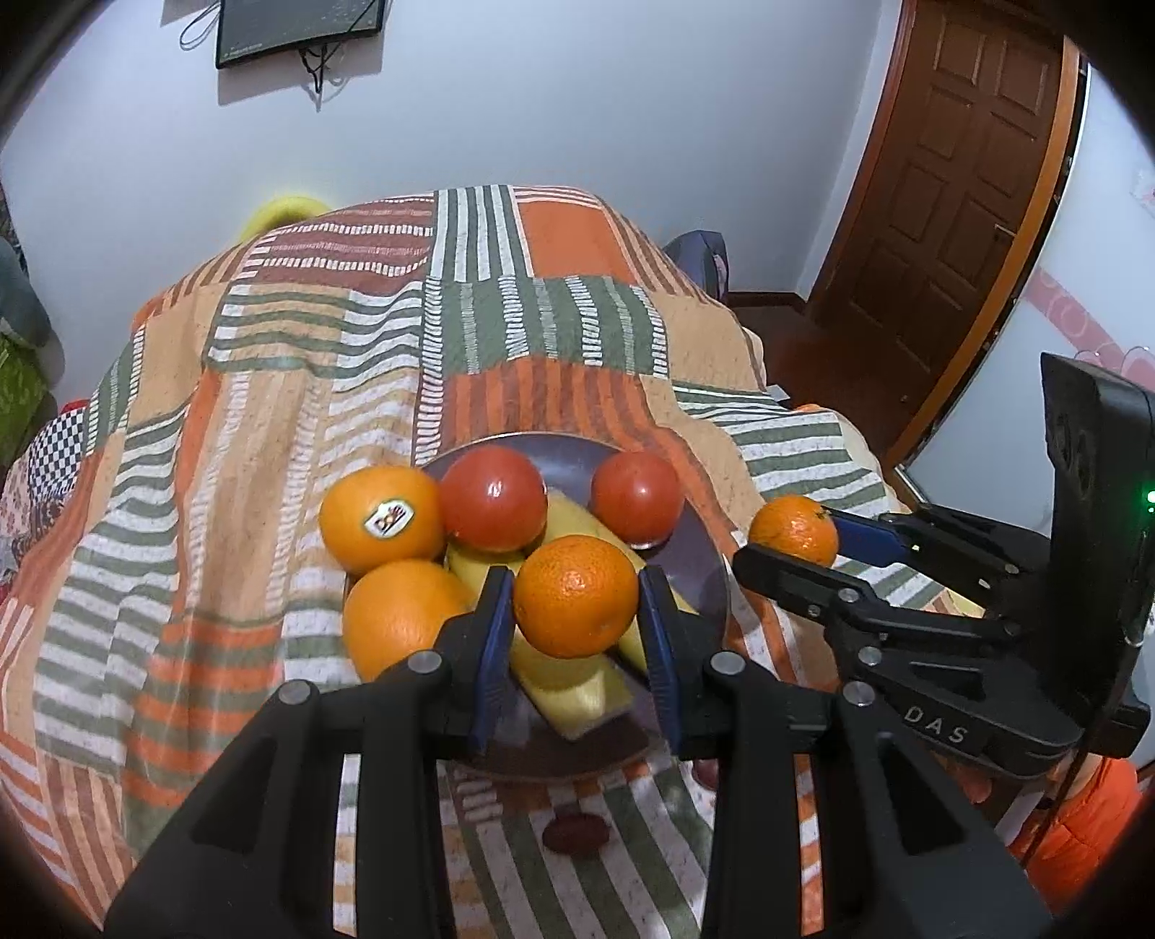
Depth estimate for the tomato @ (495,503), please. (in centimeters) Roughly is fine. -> I'd say 18 centimeters.
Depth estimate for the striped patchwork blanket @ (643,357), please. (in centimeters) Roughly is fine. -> I'd say 38 centimeters.
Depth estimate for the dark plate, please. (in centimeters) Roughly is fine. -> I'd say 16 centimeters.
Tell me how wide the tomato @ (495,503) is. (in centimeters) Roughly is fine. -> The tomato @ (495,503): about 5 centimeters.
